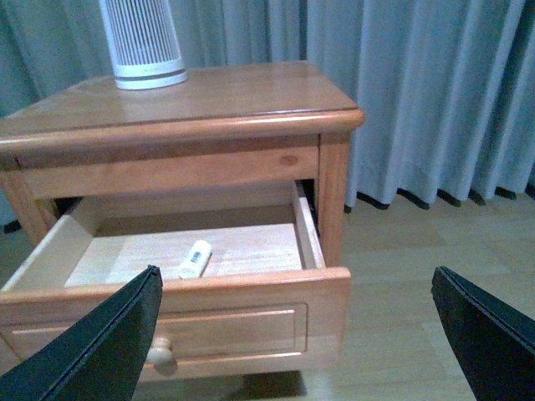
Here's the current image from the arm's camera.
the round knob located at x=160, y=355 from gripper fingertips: 27.0 cm
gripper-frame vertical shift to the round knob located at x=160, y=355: 21.2 cm down
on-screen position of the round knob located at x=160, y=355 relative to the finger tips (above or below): below
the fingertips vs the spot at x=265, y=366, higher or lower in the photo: higher
